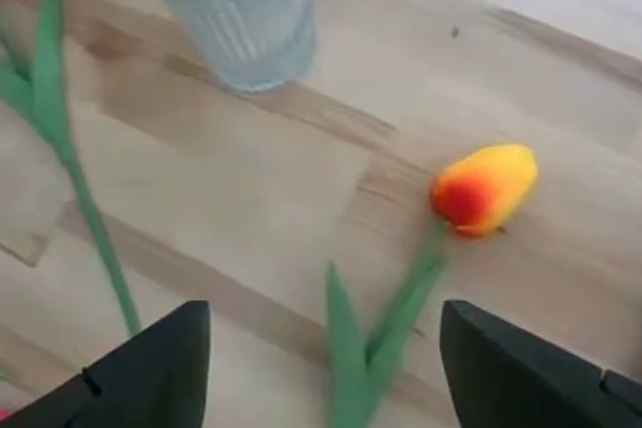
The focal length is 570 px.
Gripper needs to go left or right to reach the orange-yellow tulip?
Right, as far as I can tell.

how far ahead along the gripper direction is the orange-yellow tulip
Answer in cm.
Approximately 13.7 centimeters.

